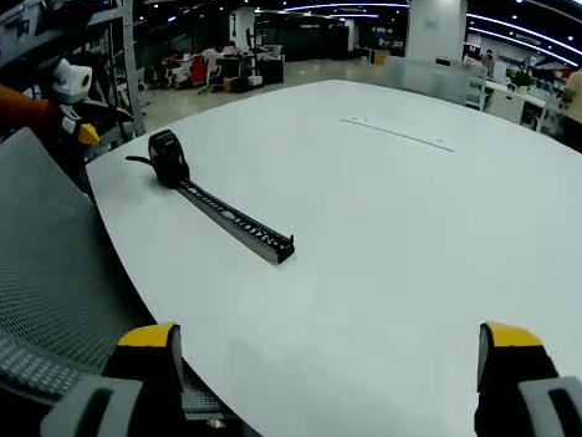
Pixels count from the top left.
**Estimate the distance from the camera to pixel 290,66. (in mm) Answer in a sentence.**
Its depth is about 5242 millimetres.

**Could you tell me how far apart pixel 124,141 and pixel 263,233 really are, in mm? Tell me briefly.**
About 1119 millimetres.

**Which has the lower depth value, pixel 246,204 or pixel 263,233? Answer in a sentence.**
It looks like pixel 263,233 is nearer.

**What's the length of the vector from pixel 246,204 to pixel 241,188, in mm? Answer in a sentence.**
The distance is about 45 millimetres.

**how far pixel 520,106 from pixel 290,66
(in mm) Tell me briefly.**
Best guess: 4795 millimetres.

